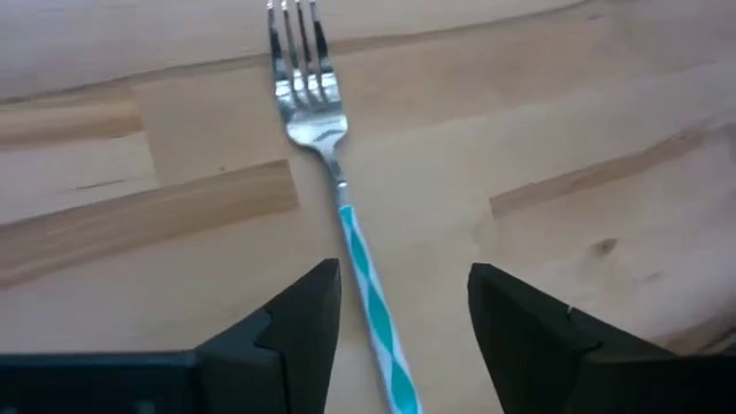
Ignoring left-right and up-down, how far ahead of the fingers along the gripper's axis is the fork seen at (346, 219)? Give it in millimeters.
The fork seen at (346, 219) is 63 mm ahead.
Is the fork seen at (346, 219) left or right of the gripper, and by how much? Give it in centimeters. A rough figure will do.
Just about 2 cm to the left.
